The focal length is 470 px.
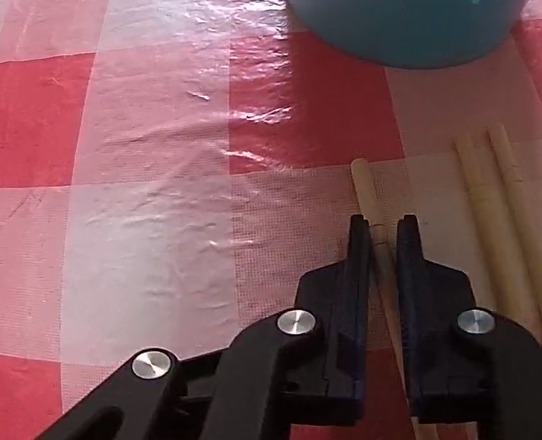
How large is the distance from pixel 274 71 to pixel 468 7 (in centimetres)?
6.8

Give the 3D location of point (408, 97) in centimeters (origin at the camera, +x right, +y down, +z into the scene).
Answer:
(4.5, -4.0, 14.5)

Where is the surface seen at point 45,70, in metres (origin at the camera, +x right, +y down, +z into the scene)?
(-0.090, -0.051, 0.161)

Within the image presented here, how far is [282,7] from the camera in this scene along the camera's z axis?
6.44 inches

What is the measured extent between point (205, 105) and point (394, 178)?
0.07 meters

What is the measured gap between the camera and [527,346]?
71 mm

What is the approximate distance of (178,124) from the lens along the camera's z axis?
148mm

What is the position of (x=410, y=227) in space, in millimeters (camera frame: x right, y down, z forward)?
(35, 2, 114)

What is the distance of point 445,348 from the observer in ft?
0.26

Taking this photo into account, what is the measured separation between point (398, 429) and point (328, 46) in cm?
12.5

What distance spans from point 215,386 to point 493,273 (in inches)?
3.39

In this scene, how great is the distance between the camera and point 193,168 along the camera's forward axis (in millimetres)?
142

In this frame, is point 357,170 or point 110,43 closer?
point 357,170

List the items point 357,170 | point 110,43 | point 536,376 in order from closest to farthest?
point 536,376, point 357,170, point 110,43

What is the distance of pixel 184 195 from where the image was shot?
0.457ft

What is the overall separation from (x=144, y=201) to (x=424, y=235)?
0.273 ft

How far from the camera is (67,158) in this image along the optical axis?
147 millimetres

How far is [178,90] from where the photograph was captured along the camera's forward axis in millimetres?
153

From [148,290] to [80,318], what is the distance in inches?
0.92

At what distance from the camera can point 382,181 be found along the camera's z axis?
0.14 m

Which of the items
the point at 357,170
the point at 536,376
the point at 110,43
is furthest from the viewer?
the point at 110,43

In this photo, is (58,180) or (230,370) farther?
(58,180)

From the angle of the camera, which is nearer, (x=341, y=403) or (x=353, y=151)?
(x=341, y=403)
